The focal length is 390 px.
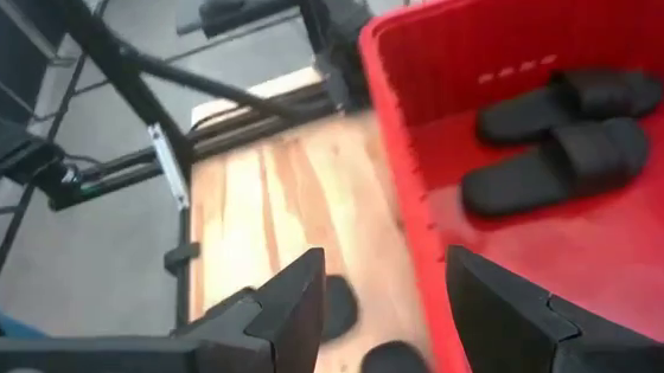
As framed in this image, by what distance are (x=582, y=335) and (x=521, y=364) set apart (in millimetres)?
15

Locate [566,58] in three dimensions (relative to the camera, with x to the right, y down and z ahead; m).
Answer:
(0.356, -0.195, 0.567)

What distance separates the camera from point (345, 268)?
1.756ft

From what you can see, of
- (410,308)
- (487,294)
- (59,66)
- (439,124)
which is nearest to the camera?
(487,294)

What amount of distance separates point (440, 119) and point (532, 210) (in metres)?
0.21

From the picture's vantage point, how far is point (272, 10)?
102.1cm

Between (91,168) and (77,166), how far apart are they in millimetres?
35

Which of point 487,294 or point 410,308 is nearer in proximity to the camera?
point 487,294

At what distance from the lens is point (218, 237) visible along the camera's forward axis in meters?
0.63

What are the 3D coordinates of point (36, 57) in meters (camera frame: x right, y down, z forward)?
(-2.289, -1.001, 3.098)

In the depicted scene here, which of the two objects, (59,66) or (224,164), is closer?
(224,164)

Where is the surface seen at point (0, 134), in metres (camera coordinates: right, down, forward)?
(-0.550, -0.086, 0.664)

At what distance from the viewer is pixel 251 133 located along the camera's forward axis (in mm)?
757

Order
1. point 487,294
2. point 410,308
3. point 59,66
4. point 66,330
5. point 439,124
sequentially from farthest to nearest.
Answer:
point 59,66 → point 66,330 → point 439,124 → point 410,308 → point 487,294

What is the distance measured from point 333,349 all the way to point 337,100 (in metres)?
0.45

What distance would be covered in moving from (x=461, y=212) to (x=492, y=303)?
472 millimetres

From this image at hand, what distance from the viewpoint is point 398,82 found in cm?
55.8

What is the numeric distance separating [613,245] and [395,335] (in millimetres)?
284

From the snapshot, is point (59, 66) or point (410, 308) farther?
point (59, 66)

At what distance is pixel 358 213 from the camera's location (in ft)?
1.93

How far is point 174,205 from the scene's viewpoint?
0.72 meters

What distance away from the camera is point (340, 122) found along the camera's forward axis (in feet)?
2.40

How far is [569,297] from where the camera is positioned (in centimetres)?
42.2
